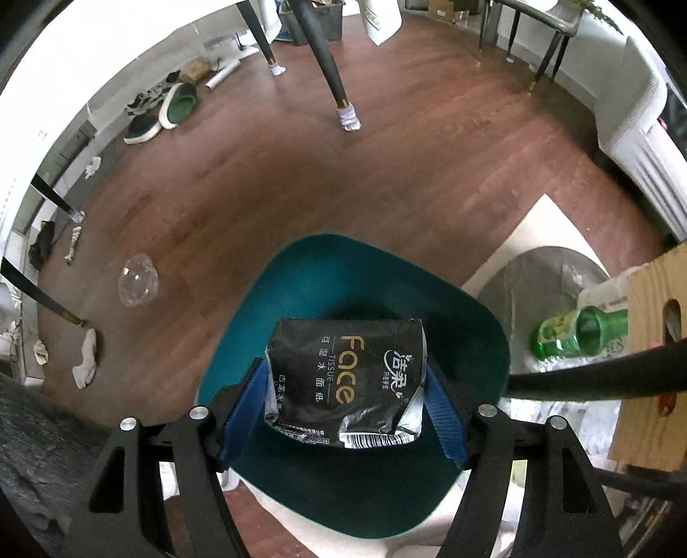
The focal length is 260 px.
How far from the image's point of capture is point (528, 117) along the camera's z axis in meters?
0.619

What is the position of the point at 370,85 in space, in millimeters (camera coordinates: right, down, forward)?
(95, -686, 691)

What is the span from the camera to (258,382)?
98 mm

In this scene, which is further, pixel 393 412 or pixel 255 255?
pixel 255 255

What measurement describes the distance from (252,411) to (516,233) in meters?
0.620

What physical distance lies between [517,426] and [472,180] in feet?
2.063

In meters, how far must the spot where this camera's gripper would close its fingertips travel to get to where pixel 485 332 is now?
0.124

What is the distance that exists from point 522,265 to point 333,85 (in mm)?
557

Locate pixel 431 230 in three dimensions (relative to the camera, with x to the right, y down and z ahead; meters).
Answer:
(0.184, -0.122, 0.519)

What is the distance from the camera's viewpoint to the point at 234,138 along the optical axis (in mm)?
659

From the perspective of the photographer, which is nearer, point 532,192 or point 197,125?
point 532,192

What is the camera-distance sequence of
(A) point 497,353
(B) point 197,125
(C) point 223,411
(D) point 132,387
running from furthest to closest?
(B) point 197,125, (D) point 132,387, (A) point 497,353, (C) point 223,411

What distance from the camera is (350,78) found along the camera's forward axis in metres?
0.713

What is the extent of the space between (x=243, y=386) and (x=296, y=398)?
26 mm

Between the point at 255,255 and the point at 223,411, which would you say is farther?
the point at 255,255

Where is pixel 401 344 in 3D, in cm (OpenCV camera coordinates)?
(2.5, 2.3, 10.8)

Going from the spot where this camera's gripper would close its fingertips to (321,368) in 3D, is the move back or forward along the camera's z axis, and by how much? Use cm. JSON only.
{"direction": "back", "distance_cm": 2.1}

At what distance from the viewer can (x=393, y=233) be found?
524mm

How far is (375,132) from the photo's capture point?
2.012 feet

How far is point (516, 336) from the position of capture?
317 mm

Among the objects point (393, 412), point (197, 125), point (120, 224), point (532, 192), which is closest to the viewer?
point (393, 412)

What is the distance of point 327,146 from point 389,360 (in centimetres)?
64.3

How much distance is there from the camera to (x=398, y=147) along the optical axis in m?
0.591

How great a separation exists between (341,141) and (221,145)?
0.372 metres

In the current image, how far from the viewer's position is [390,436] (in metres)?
0.093

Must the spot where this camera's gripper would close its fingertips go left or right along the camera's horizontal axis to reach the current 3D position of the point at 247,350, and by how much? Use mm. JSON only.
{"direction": "left", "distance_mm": 76}

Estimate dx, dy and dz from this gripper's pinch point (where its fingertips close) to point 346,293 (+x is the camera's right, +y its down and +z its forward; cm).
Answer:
(0.2, -3.3, 7.9)
